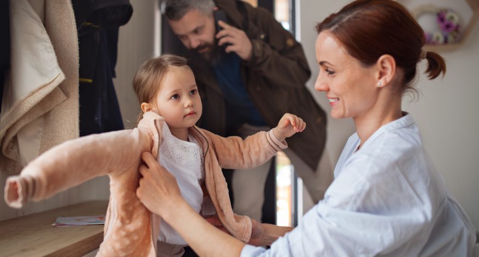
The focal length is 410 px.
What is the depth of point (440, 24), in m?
2.922
